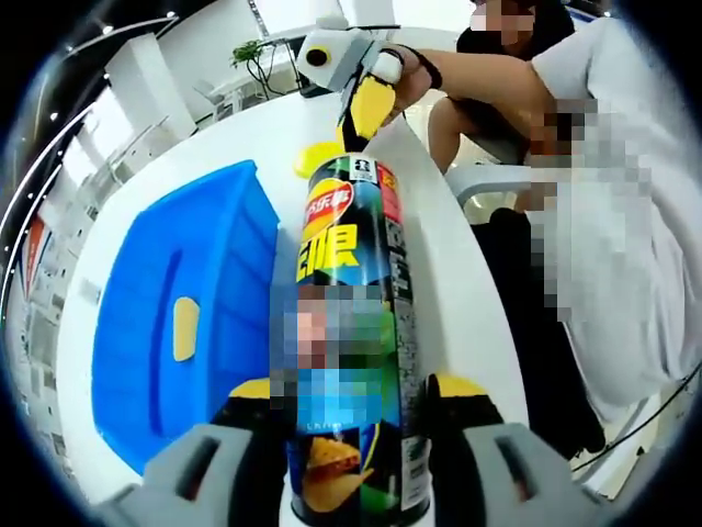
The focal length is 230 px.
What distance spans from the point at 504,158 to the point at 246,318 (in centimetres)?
97.2

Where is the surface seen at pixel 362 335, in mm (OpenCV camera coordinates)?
(1, 24, 80)

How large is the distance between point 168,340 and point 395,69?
314 mm

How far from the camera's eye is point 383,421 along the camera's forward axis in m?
0.067

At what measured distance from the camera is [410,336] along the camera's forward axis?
9.4cm

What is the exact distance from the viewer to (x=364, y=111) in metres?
0.132

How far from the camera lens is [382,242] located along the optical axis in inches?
4.18

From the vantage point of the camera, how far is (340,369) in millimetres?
74

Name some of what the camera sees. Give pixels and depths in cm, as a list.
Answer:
- chip container (353,329): 8.1 cm

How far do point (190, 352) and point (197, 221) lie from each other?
0.402 ft

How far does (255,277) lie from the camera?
0.144 metres

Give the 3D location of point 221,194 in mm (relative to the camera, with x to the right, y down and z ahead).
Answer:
(-116, -61, 163)

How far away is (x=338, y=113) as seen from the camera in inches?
13.03

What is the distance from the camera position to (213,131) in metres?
0.433

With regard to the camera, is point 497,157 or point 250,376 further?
point 497,157

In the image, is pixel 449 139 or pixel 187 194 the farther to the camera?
pixel 449 139

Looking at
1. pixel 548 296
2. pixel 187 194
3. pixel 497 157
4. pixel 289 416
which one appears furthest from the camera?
pixel 497 157

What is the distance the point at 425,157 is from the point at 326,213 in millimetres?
183
